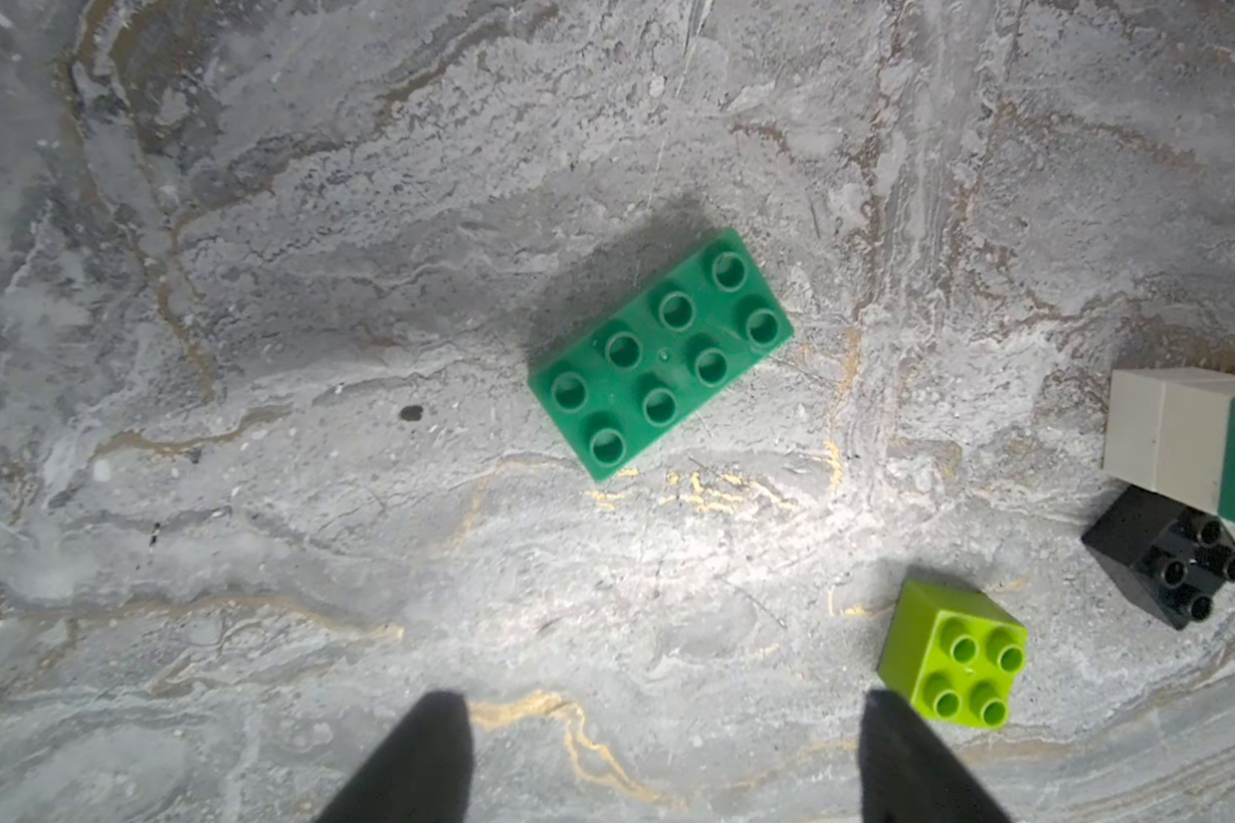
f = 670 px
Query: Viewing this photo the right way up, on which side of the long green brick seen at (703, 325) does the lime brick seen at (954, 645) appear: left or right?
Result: right
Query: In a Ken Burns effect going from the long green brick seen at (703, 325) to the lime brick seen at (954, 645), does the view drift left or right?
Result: right
